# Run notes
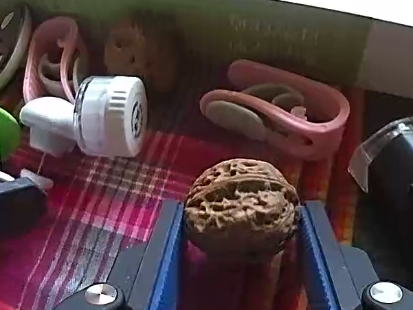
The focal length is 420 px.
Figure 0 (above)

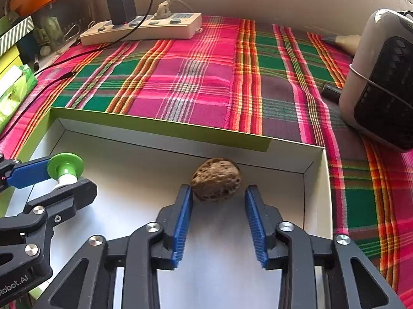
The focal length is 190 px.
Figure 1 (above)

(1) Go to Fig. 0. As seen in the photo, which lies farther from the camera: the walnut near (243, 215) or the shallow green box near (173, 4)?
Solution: shallow green box
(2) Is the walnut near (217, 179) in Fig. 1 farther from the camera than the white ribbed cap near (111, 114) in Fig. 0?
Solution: No.
